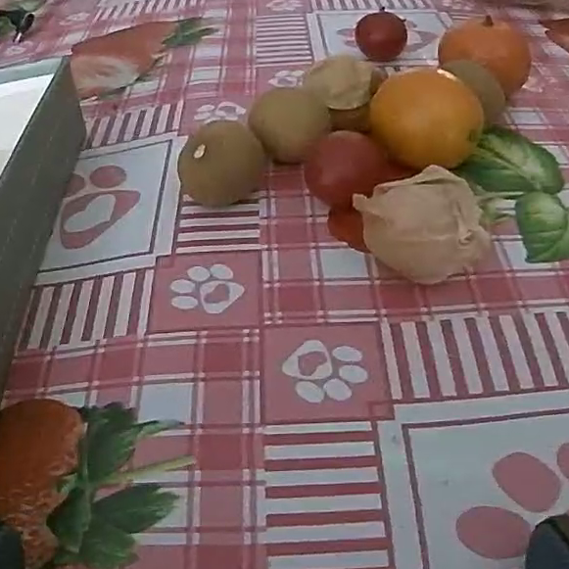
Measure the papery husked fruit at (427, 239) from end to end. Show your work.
Real span ≈ 2.8 cm
Opposite edges: (407, 179), (442, 282)
Apparent span = sqrt((442 - 407)^2 + (282 - 179)^2) = 109 px
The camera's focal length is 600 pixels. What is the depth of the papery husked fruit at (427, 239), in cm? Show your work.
Depth = focal length * real span / apparent span = 600 * 2.8 / 109 = 15.4 cm
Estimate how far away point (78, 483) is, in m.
0.129
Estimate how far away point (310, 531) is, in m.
0.119
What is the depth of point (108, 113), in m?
0.232
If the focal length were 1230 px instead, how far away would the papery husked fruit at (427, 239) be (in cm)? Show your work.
Depth = focal length * real span / apparent span = 1230 * 2.8 / 109 = 31.6 cm
